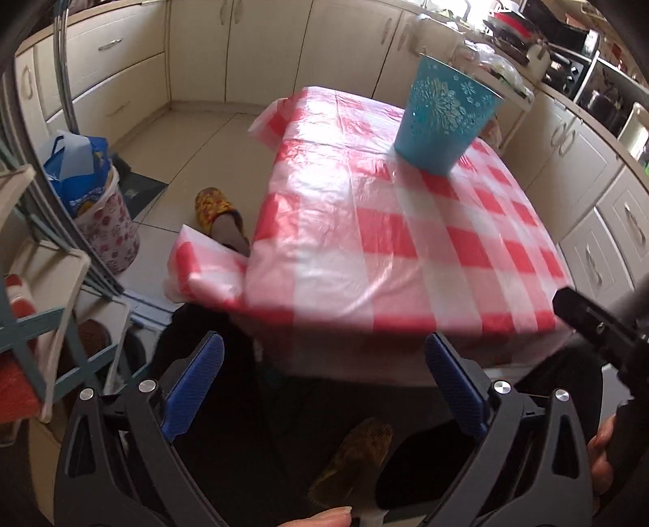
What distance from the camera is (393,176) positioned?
0.30 metres

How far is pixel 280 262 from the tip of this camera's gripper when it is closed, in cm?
7.0

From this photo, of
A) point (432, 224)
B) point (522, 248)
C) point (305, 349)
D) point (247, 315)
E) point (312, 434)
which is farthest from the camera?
point (312, 434)

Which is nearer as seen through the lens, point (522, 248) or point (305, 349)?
point (305, 349)

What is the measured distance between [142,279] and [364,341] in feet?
2.22

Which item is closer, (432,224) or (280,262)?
(280,262)

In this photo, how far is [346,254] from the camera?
0.20 m

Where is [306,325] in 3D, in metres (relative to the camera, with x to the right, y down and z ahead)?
(-0.011, 0.042, 0.166)

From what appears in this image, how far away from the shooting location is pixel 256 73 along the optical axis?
0.94 meters

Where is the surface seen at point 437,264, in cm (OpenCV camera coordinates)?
(11.1, 0.1, 22.4)

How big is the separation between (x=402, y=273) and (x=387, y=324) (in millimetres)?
52

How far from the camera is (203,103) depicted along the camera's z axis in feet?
3.53

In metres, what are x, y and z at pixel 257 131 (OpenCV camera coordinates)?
(-0.146, -0.297, 0.493)

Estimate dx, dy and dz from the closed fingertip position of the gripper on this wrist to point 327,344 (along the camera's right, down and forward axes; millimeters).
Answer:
(4, 28, 54)

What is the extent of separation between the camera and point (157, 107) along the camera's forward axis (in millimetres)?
959

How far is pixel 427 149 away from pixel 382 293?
0.24 metres

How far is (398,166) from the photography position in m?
0.32

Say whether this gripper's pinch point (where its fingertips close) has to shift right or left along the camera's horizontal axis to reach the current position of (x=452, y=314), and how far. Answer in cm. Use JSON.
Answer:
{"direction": "right", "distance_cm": 11.3}

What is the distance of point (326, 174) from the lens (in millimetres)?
262

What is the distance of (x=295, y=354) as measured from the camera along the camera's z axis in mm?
197

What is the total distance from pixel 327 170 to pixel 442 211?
15.0 centimetres

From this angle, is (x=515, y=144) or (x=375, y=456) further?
(x=515, y=144)

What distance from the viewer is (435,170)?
0.32 m

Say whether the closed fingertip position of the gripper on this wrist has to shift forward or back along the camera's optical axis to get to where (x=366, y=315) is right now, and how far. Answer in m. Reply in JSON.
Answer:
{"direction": "forward", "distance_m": 0.044}

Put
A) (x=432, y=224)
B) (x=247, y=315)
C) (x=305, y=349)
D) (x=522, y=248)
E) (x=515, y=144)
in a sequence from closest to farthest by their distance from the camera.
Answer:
1. (x=247, y=315)
2. (x=305, y=349)
3. (x=432, y=224)
4. (x=522, y=248)
5. (x=515, y=144)

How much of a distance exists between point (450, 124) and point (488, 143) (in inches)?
35.61

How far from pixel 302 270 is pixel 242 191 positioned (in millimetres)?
747
